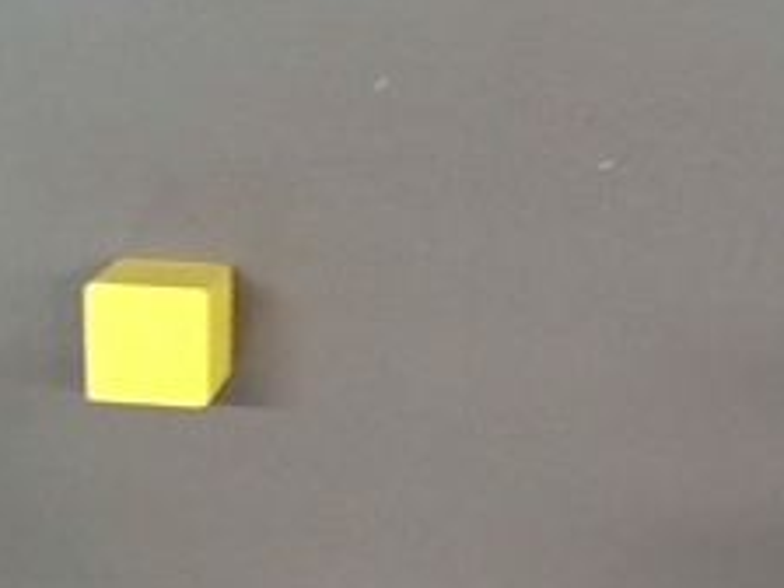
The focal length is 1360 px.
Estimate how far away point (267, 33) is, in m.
0.56
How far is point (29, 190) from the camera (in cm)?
57.8
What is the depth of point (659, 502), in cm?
60.8
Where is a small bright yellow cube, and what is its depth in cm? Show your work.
Position in the image: (155, 313)
Edges: (159, 260), (159, 404)
Size in pixels = 404 − 260 = 144 px
Physical size ≈ 5.9 cm
Distance = focal length × physical size ÷ size in pixels = 1360 × 5.9 ÷ 144 = 55.7 cm
